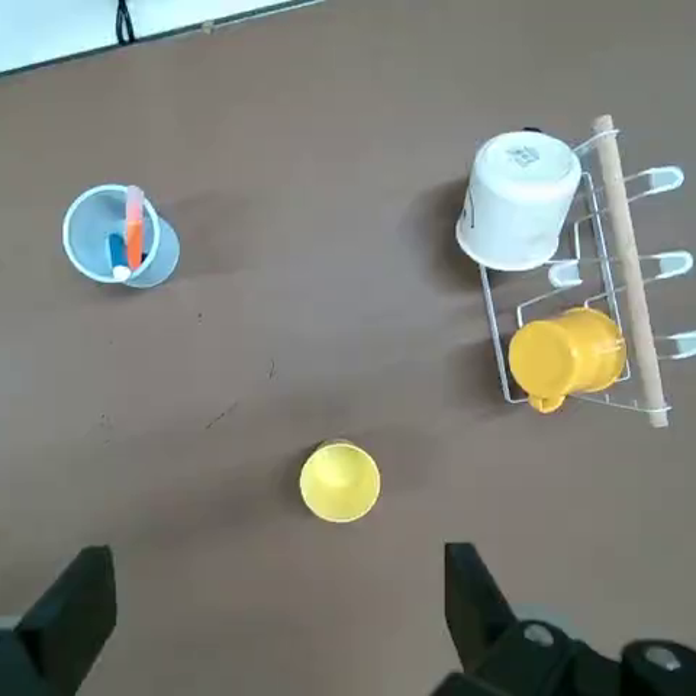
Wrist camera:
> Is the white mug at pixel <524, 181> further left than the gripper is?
No.
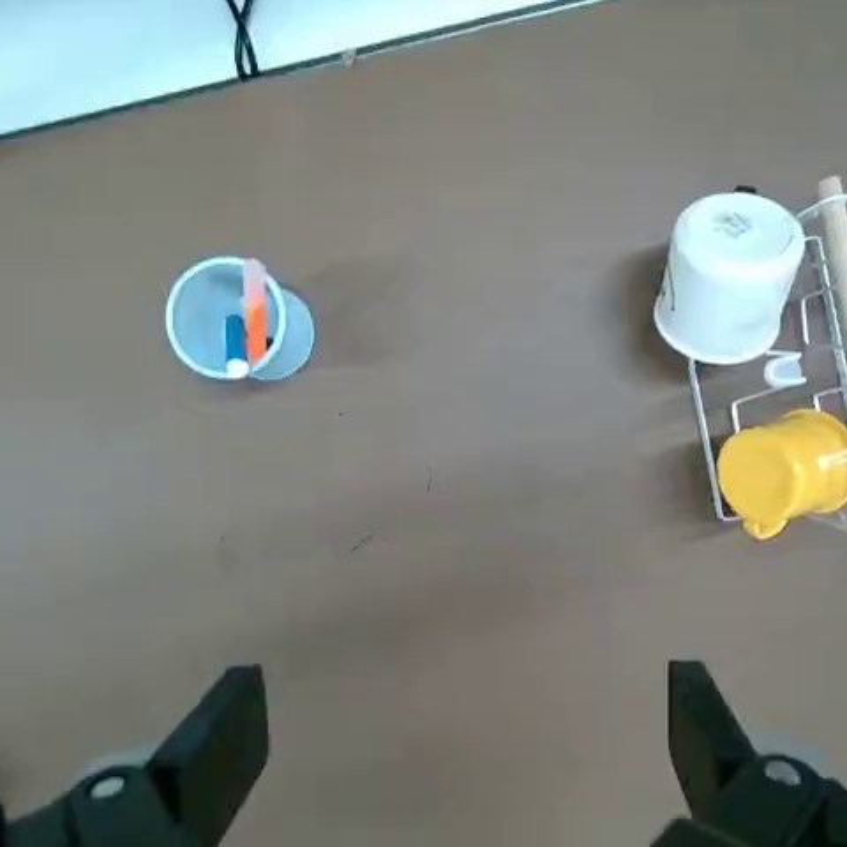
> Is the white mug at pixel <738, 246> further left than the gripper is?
No.
